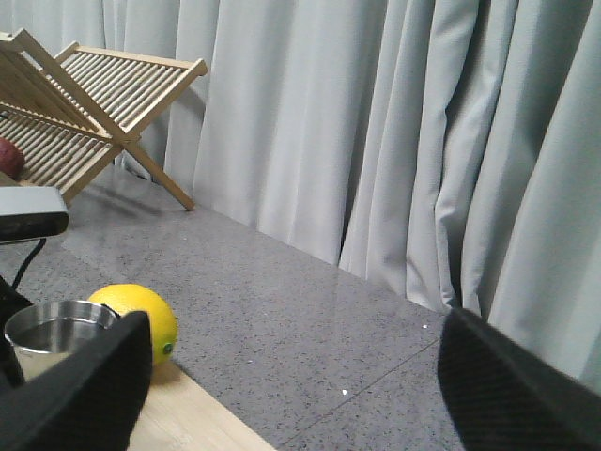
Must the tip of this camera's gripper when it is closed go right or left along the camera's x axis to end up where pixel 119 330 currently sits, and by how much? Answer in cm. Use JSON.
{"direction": "left", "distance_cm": 4.0}

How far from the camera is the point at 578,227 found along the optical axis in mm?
492

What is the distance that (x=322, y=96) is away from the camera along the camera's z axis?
67.7cm

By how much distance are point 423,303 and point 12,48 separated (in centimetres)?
61.3

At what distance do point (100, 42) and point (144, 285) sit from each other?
0.718 meters

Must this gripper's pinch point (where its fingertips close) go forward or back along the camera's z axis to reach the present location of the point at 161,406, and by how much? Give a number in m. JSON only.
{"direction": "forward", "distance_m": 0.224}

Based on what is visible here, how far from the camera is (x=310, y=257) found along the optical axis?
0.722 meters

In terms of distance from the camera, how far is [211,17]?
819 mm

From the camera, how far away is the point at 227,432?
0.325 meters

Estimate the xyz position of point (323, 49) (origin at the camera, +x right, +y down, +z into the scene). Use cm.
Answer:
(2.8, -23.9, 66.5)

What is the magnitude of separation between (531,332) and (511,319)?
25mm

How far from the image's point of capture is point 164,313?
36.5 cm

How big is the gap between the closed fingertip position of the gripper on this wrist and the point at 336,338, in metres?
0.400

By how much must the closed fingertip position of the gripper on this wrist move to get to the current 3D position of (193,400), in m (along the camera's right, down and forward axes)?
(-0.084, 0.109, 0.234)

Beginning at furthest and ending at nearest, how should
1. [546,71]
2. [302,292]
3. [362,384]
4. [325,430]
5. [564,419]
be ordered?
[302,292], [546,71], [362,384], [325,430], [564,419]

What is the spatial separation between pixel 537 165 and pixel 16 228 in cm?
47.7

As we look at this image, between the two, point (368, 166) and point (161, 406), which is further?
point (368, 166)

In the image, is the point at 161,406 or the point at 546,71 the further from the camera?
the point at 546,71

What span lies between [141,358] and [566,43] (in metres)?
0.530

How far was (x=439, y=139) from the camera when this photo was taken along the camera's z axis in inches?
21.57

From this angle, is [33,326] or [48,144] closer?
[33,326]

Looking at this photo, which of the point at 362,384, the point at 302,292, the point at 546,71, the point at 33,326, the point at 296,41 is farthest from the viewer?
the point at 296,41

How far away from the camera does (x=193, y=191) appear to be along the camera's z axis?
910 millimetres

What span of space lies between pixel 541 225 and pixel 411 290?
0.631ft

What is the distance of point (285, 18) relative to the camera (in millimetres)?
754

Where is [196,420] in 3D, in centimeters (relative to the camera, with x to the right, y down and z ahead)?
(-7.7, 14.7, 33.3)

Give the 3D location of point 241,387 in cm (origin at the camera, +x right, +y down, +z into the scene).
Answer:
(-5.4, 14.9, 40.1)
